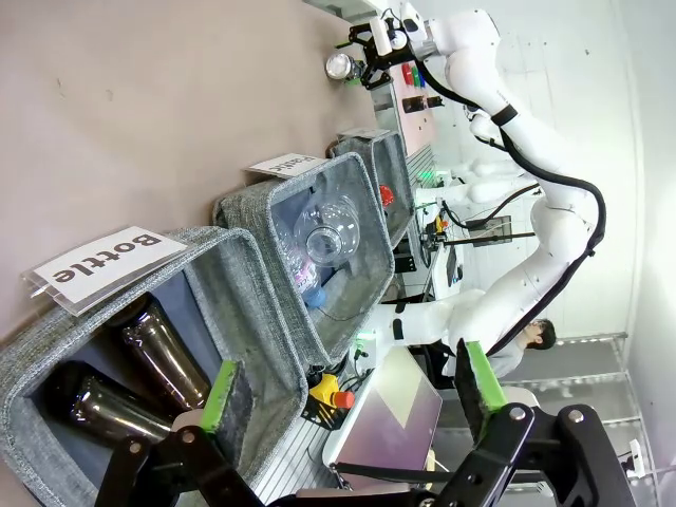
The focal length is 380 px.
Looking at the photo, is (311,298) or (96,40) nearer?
(96,40)

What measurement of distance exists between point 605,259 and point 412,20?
3.34 meters

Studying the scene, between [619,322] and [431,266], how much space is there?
2.50 m

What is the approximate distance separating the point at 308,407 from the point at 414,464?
1.675ft

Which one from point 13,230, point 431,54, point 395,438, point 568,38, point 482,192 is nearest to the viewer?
point 13,230

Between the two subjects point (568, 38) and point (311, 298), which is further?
point (568, 38)

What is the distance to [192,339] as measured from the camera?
0.38 meters

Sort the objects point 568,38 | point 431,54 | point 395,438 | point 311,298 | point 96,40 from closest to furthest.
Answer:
point 96,40 < point 311,298 < point 431,54 < point 395,438 < point 568,38

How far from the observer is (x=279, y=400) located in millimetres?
428

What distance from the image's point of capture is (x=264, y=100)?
53.1 cm

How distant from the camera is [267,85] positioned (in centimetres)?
54.1

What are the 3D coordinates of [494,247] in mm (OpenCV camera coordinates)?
(1489, -111, 3438)

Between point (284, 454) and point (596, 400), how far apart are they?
3.49 m

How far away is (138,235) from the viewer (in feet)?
0.97

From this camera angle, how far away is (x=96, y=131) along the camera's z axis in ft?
0.93

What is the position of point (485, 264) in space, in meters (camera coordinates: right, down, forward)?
(1.431, 0.051, 3.543)

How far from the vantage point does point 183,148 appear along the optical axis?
384 millimetres

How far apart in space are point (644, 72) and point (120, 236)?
11.715 ft

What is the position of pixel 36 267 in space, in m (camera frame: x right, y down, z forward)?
(-0.231, 0.006, 0.229)

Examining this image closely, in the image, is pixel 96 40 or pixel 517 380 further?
pixel 517 380

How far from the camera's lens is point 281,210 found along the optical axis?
1.795ft

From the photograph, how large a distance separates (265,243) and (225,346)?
131mm

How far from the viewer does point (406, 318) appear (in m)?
0.97
